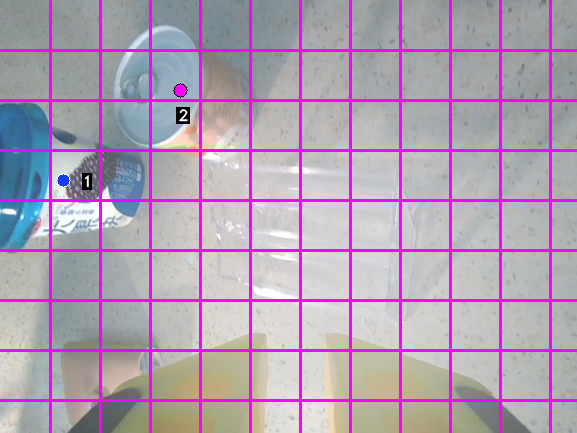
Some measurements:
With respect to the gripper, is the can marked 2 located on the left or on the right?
left
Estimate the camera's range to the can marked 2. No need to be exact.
about 212 mm
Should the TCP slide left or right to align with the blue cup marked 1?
left
